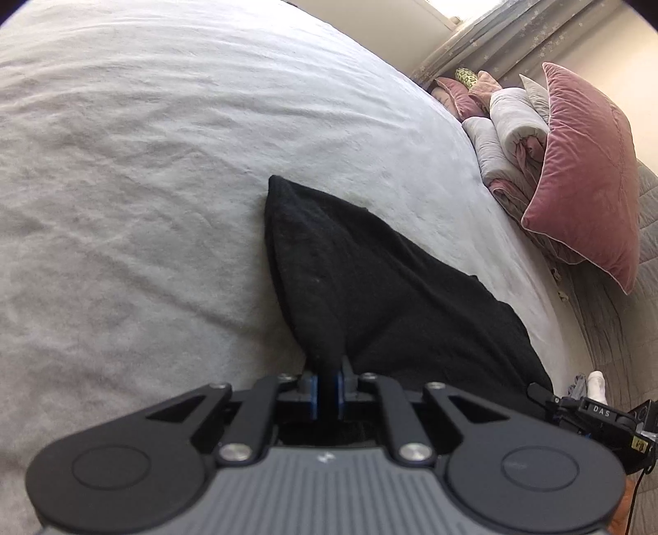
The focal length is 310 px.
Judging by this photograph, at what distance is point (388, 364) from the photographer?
0.636ft

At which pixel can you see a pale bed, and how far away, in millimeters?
(163, 163), 185 millimeters

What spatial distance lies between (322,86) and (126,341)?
46.8 cm

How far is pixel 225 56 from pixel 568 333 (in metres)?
0.924

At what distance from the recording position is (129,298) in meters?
0.137

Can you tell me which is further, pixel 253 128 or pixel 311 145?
pixel 311 145

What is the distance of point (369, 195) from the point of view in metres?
0.319

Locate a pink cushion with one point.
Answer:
(583,172)

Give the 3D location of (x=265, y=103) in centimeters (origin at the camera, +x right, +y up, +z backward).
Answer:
(-6.8, 21.0, -29.7)

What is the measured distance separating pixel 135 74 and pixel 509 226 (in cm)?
83.4

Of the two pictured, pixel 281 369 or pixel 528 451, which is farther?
pixel 281 369

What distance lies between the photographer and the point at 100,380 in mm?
111

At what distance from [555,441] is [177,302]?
0.564ft

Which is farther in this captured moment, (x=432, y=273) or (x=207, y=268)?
(x=432, y=273)

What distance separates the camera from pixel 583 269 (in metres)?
0.797

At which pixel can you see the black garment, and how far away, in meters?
[370, 287], 0.226 meters

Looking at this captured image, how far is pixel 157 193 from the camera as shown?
6.84 inches

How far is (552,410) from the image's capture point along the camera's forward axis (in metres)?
0.238

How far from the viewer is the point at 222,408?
0.275 feet

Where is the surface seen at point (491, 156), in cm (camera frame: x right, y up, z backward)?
(50.7, 40.9, -77.9)
